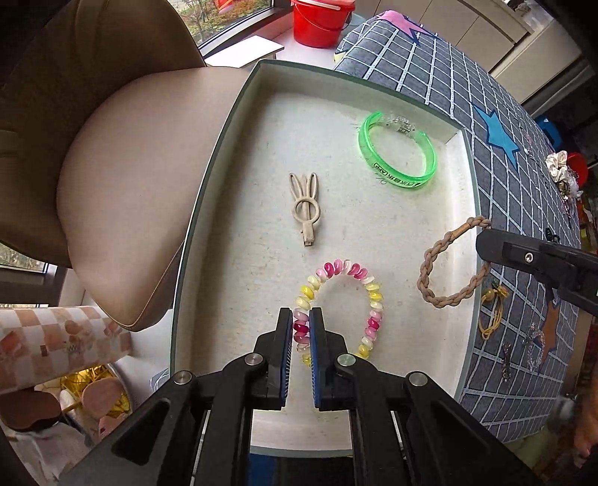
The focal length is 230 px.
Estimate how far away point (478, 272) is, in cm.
14.7
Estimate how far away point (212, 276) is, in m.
0.149
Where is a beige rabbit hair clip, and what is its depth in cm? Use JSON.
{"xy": [305, 208], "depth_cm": 15.8}
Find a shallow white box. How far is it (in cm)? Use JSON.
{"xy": [378, 89], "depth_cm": 16.0}
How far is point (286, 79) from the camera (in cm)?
16.3
